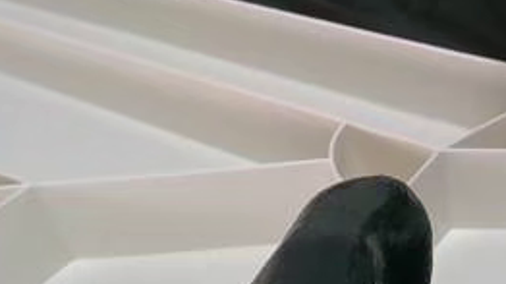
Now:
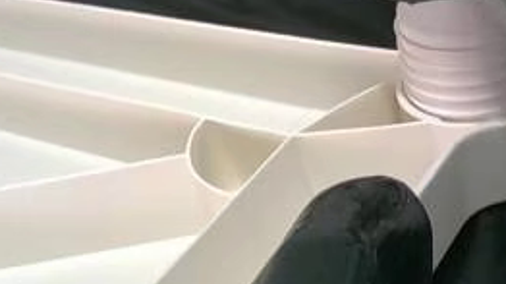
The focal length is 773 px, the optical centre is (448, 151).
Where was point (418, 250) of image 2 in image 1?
on the gripper
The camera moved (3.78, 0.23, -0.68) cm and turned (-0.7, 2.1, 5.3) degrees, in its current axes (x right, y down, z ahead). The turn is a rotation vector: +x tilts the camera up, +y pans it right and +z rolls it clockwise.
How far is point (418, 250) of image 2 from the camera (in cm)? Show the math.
Same point in image 1: it moves with the camera, so can't triangulate
Estimated depth ≈ 9.1 cm
